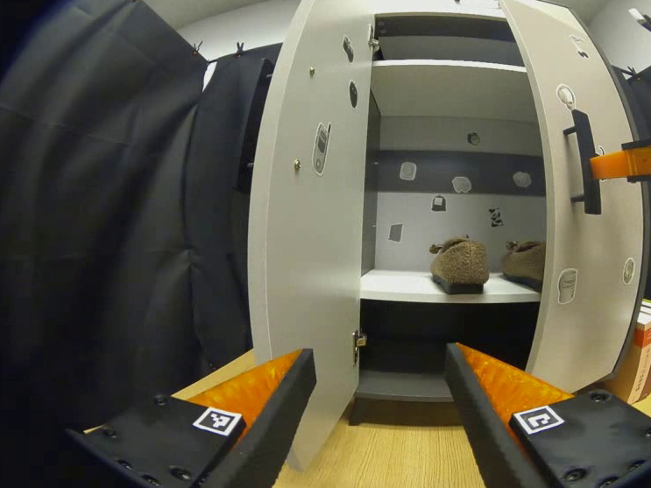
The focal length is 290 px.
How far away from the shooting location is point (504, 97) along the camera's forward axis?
431 millimetres

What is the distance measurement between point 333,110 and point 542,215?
2.005ft

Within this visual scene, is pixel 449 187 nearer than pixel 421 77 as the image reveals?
No

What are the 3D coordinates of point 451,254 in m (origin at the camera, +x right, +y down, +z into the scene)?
(0.174, 0.019, 0.361)

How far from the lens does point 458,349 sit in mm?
131

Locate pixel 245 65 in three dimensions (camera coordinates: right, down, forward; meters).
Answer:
(-0.376, -0.812, 0.908)

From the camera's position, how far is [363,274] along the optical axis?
1.862 ft

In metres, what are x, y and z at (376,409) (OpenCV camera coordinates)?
(0.096, 0.446, 0.548)

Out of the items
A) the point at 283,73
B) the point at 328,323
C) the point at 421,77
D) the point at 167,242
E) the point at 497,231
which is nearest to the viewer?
the point at 283,73

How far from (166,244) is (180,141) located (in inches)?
16.46

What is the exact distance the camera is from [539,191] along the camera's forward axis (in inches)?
21.13

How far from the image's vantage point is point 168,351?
0.809 m

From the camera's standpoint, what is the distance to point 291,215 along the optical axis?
0.194 m

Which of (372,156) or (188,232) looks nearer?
(372,156)

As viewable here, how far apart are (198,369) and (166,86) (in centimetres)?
119.5

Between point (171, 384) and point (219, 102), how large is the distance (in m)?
1.190

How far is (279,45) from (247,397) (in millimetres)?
1271

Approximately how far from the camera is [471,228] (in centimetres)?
61.4

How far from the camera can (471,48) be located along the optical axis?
17.58 inches

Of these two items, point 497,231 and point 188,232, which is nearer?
point 497,231

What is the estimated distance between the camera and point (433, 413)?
507mm

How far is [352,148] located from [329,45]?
15.4cm

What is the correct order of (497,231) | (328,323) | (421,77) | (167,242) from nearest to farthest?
(328,323), (421,77), (497,231), (167,242)
